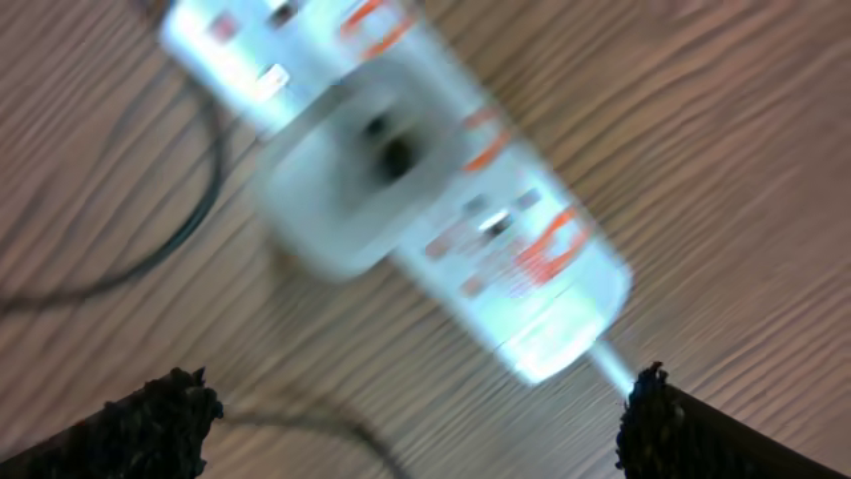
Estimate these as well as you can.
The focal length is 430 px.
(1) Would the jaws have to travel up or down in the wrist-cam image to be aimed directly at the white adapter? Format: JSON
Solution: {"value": "up"}
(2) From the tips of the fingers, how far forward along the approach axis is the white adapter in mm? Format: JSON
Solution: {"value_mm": 55}
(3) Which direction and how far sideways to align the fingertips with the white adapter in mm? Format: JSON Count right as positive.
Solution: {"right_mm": -6}
